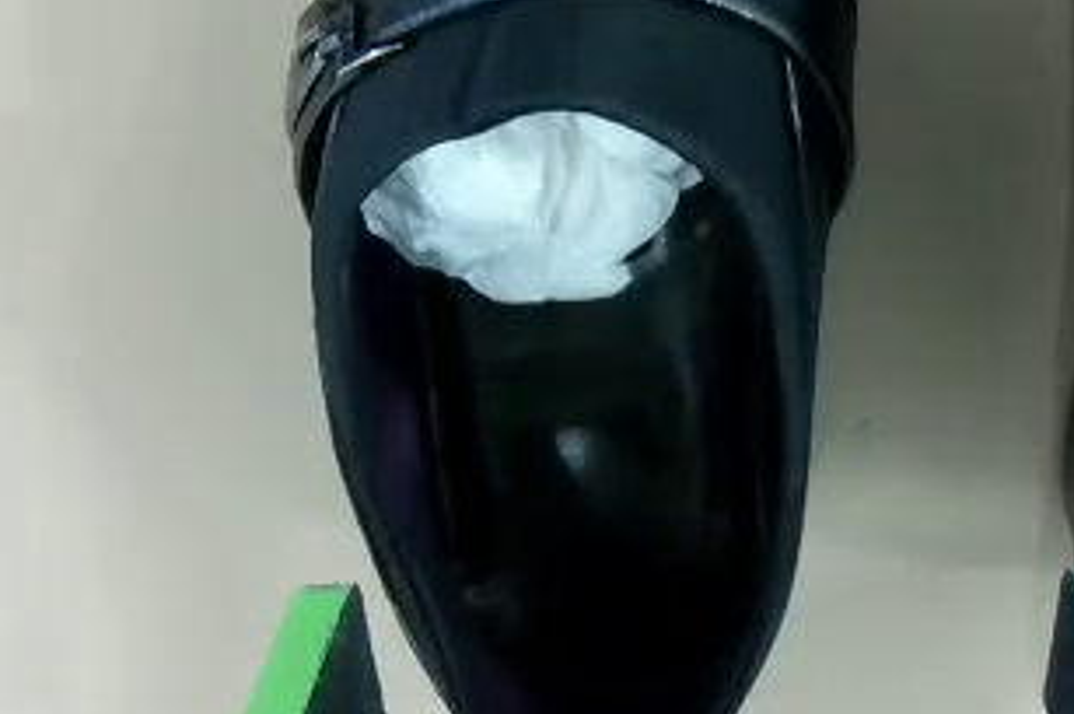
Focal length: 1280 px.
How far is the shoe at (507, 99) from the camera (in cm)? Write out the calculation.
Actual size ≈ 7.4 cm
Endpoints: (292, 93), (848, 110)
Apparent size = √((848 - 292)² + (110 - 93)²) = 556 px
Depth = focal length × actual size / apparent size = 1280 × 7.4 / 556 = 17.0 cm
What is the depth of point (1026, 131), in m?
0.236
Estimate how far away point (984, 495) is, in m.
0.259
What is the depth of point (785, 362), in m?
0.161
